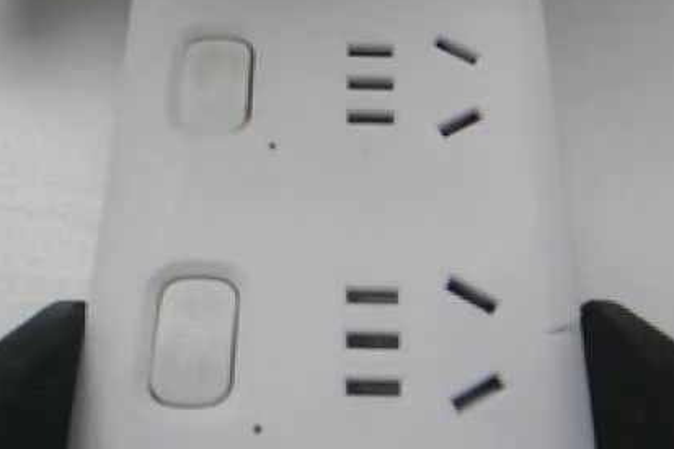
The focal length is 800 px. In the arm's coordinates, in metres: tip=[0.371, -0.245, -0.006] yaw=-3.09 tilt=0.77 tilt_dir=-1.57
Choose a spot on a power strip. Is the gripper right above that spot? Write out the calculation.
Power strip: at (302, 216)
Where the gripper would land: (341, 391)
Error right in the image: about -0.006 m
Error up in the image: about 0.023 m
Image right, in the arm's axes = (cos(yaw), sin(yaw)) = (cos(-3.09), sin(-3.09)) = (-0.999, -0.052)
Image up, in the arm's axes = (-sin(yaw), cos(yaw)) = (0.052, -0.999)
Move = error right * image right + error up * image up = -0.006 * (-0.999, -0.052) + 0.023 * (0.052, -0.999) = (0.007, -0.023) m
New position = tip + move = (0.371, -0.245) + (0.007, -0.023) = (0.378, -0.268) m
Length of the move = sqrt(0.007^2 + (-0.023)^2) = 0.024 m
Lined up (within 0.02 m)? 0.024 >= 0.02, so no
